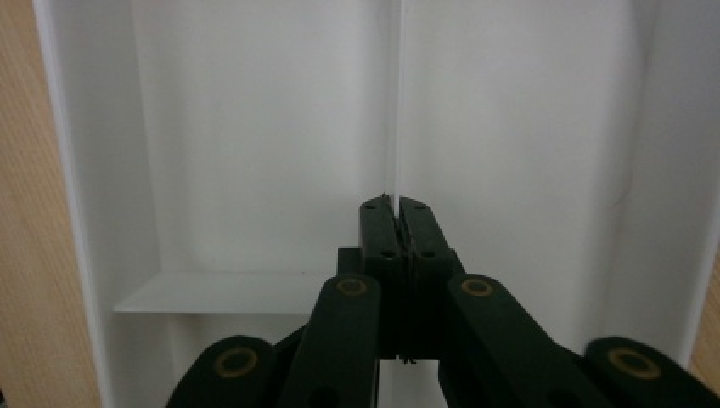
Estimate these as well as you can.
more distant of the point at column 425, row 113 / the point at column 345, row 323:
point at column 425, row 113
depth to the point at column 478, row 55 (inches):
6.1
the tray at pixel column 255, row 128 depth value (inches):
6.1
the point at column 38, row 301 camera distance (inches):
5.8
